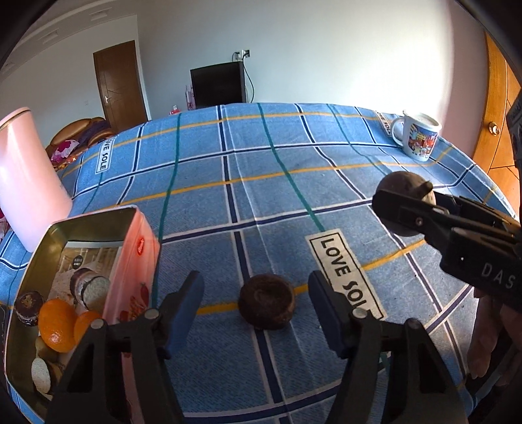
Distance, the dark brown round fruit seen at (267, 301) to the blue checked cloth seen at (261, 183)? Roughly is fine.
6 in
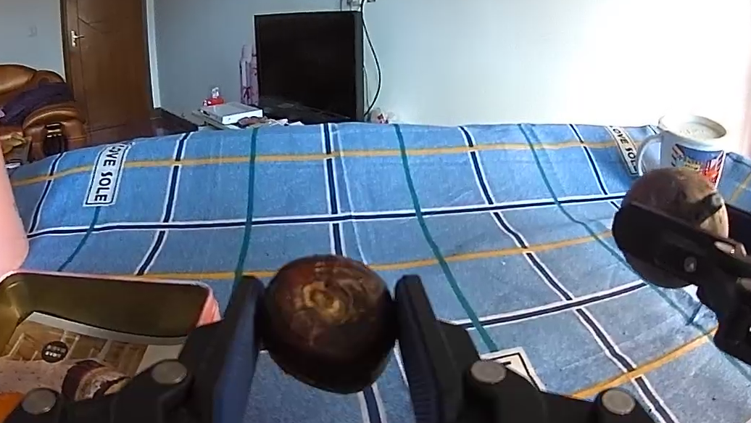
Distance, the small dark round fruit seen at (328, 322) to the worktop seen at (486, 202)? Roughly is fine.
14 in
